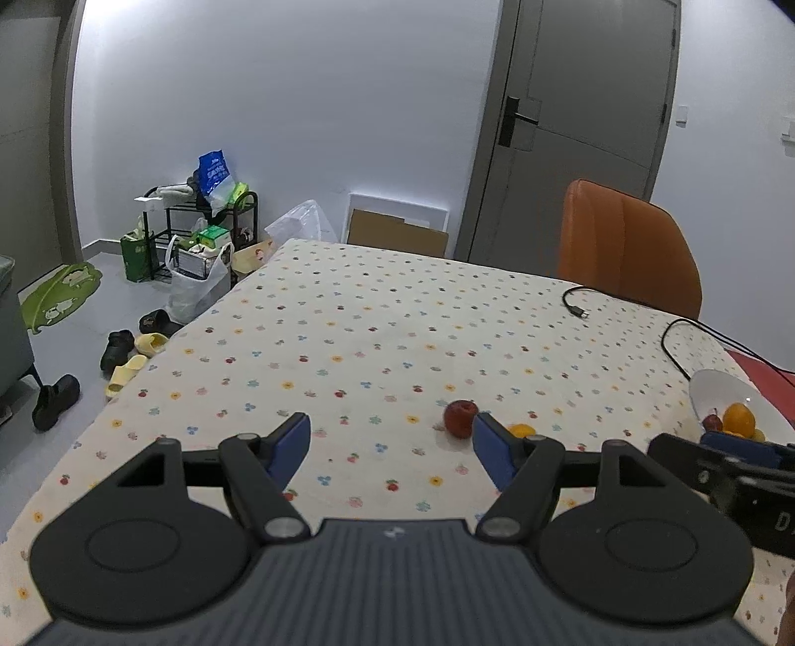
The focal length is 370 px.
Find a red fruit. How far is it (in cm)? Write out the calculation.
Pixel: (459, 413)
Edge pixels: (453, 435), (464, 400)
Apparent span = sqrt((464 - 453)^2 + (435 - 400)^2) = 37 px
Actual span: about 2.4 cm
Distance = focal length * actual span / apparent span = 370 * 2.4 / 37 = 24.0 cm
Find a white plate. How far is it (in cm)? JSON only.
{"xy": [708, 398], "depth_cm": 26.5}
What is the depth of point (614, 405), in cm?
27.9
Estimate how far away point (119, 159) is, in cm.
160.6
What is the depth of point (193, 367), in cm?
24.5
